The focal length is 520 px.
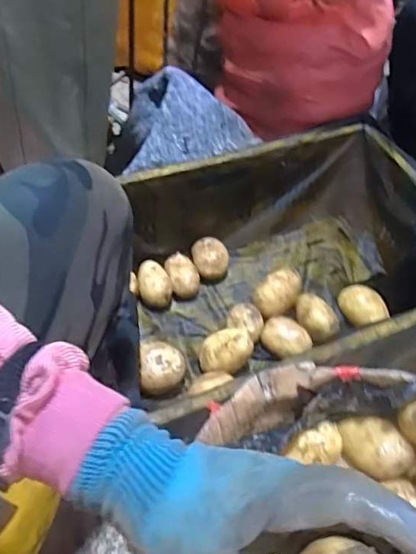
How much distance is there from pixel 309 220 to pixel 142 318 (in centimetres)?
40.1

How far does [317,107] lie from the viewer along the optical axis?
3.114 feet

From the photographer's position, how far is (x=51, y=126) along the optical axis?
0.924 m

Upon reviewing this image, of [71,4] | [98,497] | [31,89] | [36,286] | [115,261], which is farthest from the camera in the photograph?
[31,89]

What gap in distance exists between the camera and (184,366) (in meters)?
0.819

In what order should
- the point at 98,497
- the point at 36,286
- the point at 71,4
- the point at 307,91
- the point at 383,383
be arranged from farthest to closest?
the point at 307,91 > the point at 71,4 > the point at 383,383 > the point at 36,286 > the point at 98,497

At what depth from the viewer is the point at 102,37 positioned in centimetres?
80.6

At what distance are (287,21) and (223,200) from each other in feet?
1.060

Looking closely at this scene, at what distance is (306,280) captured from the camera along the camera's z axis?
99.5 centimetres

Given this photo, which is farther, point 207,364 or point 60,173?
point 207,364

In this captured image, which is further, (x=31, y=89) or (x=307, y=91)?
(x=307, y=91)

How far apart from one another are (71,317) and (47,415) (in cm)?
14.1

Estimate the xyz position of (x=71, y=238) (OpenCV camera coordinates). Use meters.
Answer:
(-0.108, -0.031, 0.412)

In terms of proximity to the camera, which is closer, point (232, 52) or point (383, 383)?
point (383, 383)

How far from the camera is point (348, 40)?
0.843 meters

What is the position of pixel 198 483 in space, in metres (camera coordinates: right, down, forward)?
(-0.005, 0.102, 0.265)

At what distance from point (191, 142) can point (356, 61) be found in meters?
0.321

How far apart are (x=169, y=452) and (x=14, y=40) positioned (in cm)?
68.9

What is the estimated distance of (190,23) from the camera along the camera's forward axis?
1.128 m

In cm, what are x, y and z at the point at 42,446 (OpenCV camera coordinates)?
(-8.9, 9.0, 28.7)

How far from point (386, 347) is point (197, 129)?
0.496 meters

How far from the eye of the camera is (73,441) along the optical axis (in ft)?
0.942

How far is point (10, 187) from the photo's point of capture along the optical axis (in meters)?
0.427
